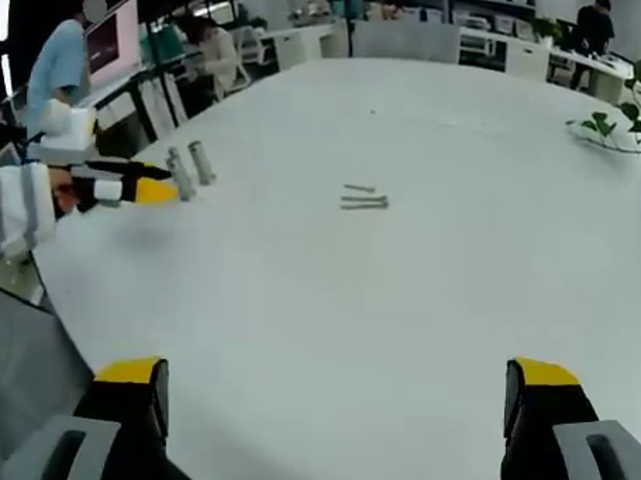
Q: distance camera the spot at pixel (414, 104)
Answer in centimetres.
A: 54.2 centimetres, roughly.
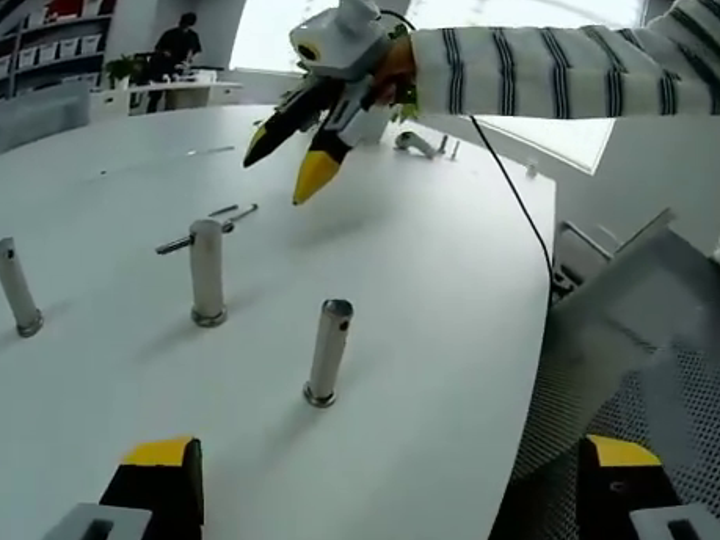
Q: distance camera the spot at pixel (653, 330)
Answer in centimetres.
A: 18.3 centimetres, roughly.
